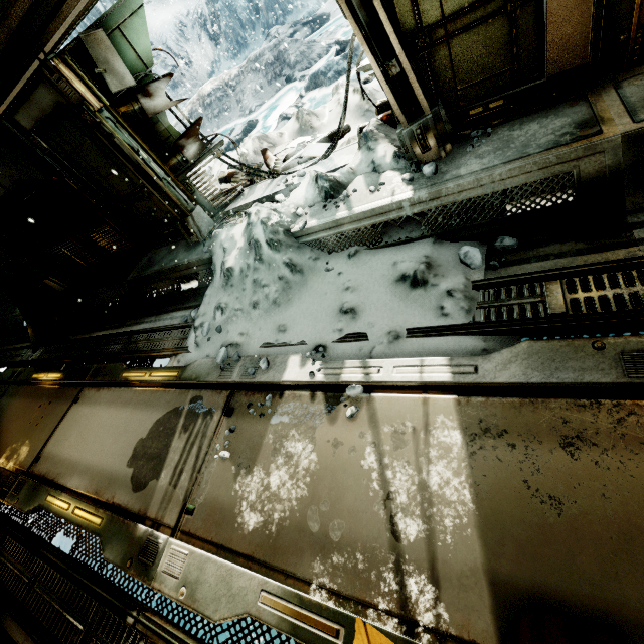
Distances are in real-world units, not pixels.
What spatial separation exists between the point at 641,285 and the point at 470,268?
1.15m

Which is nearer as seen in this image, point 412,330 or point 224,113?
point 412,330

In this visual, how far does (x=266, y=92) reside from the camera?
1514cm

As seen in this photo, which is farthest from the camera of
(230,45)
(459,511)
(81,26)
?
(81,26)

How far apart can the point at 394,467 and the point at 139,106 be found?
18.5 ft

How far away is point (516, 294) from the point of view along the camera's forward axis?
2615 mm

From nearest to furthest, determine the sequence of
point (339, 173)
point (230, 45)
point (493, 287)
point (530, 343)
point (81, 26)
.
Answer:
point (530, 343)
point (493, 287)
point (339, 173)
point (230, 45)
point (81, 26)

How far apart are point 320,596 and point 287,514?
564 millimetres

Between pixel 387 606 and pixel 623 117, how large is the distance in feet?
12.9

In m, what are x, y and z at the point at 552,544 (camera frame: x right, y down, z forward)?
(1.23, 1.18, 1.71)

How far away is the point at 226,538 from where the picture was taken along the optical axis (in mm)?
2629

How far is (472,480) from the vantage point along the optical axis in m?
2.05

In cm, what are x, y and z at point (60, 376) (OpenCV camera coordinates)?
(-495, 104, 610)

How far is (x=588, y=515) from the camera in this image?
67.4 inches

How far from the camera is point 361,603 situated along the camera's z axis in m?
1.96

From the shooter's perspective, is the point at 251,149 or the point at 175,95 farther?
the point at 175,95

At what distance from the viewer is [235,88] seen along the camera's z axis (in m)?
16.6

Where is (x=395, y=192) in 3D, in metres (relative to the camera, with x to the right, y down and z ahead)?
(0.81, -1.41, 3.52)

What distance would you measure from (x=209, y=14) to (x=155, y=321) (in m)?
30.9

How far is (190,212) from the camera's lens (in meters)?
5.33

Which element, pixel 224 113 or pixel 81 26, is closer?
pixel 224 113

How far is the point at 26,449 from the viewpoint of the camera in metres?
5.19

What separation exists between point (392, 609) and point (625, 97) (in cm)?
422
